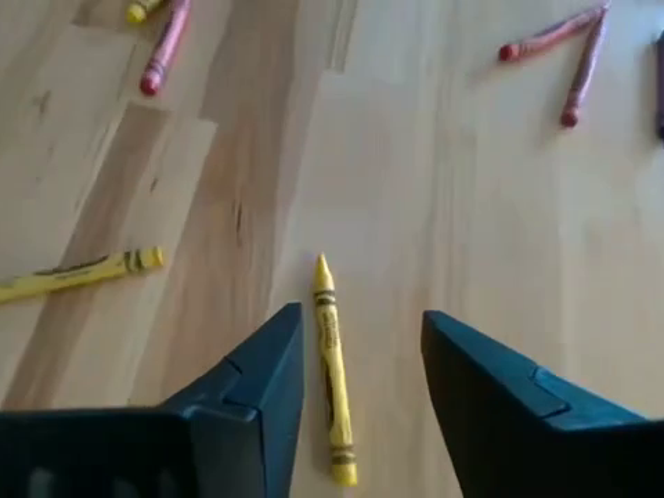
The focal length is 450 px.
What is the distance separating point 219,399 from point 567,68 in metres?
0.281

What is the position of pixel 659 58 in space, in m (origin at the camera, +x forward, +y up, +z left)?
(0.273, 0.117, -0.201)

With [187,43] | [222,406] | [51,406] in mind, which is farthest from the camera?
[187,43]

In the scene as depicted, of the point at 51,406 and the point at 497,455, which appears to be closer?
the point at 497,455

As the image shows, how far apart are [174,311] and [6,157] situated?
10.5 centimetres

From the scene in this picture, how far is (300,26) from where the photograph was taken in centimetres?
24.6

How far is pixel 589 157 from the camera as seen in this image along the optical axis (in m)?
0.240

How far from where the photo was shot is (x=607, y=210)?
0.229 meters

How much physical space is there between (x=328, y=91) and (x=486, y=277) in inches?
4.80

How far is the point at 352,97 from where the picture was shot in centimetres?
23.3

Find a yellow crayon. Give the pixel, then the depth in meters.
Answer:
(331, 364), 0.182 meters

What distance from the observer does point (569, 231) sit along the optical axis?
22.1 centimetres

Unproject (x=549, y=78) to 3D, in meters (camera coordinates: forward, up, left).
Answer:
(0.256, 0.098, -0.125)

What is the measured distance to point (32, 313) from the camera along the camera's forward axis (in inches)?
6.93

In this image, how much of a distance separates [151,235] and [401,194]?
0.116 m

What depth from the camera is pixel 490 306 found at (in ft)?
0.663

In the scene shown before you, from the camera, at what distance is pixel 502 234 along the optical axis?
0.708ft

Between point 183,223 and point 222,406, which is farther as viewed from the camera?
point 183,223
